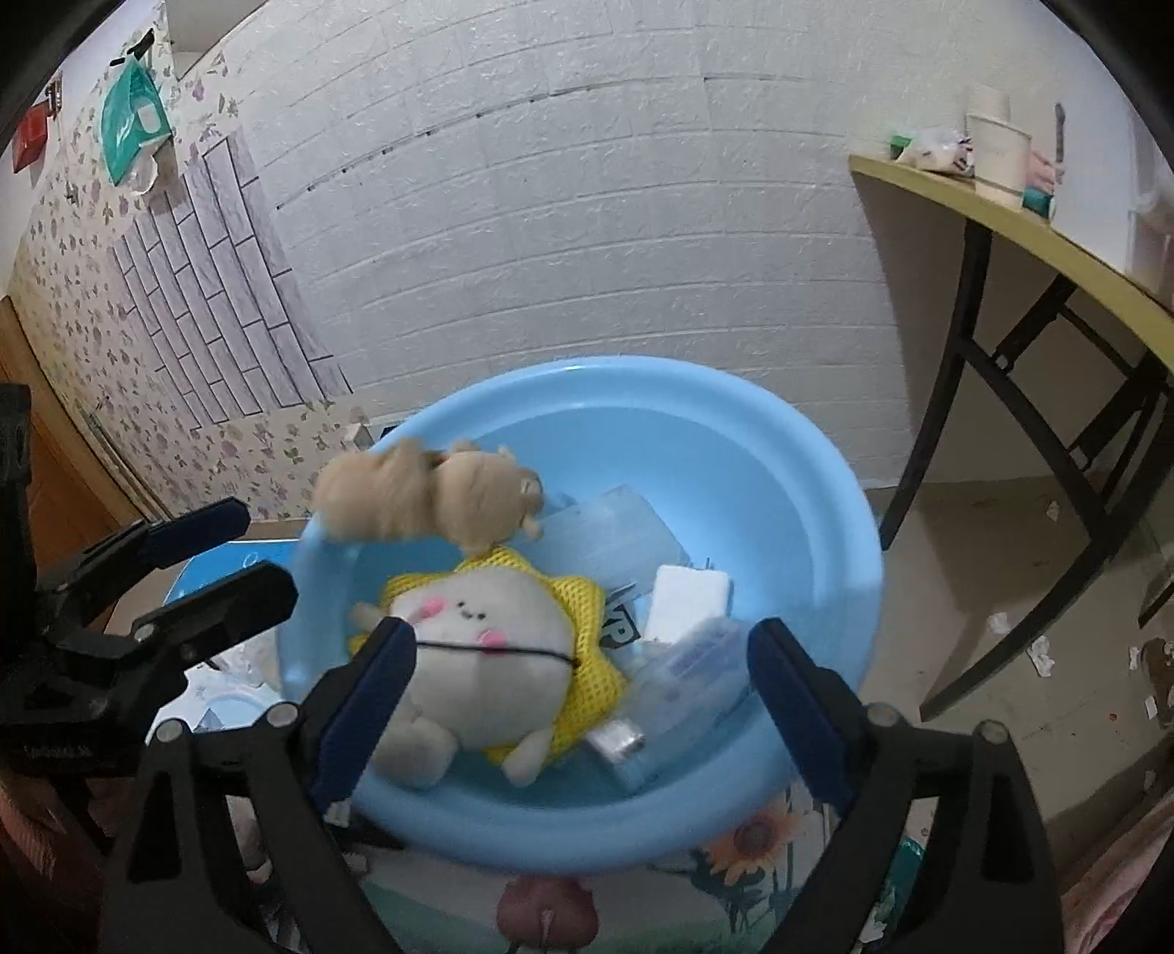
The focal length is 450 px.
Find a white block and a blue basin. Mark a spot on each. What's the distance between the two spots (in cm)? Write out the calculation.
White block: at (687, 595), depth ≈ 21.3 cm
Blue basin: at (822, 470), depth ≈ 16.7 cm
Offset in the image plane ≈ 7.6 cm
Depth offset = 21.3 - 16.7 = 4.6 cm
Straight-line distance = √(offset in the image plane² + depth offset²) = √(7.6² + 4.6²) = 8.9 cm
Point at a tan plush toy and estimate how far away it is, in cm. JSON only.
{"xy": [434, 492], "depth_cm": 20.3}
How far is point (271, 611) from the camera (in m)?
0.103
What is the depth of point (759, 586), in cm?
20.3
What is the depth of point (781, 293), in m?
0.573
